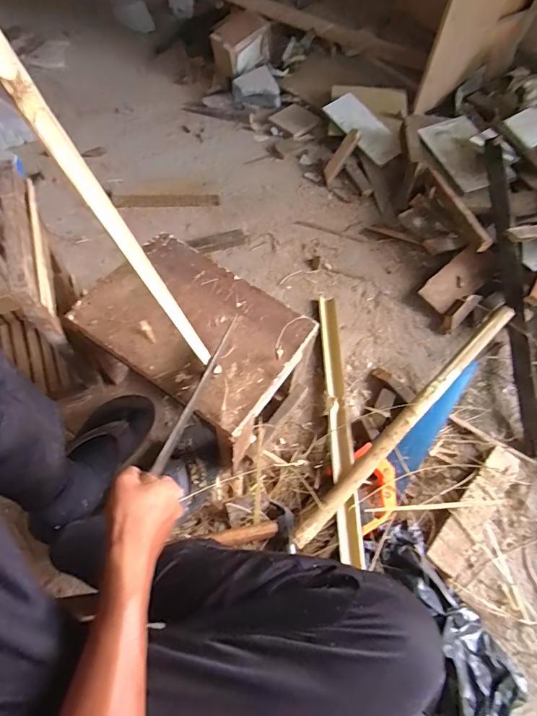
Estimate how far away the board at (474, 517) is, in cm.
73.0
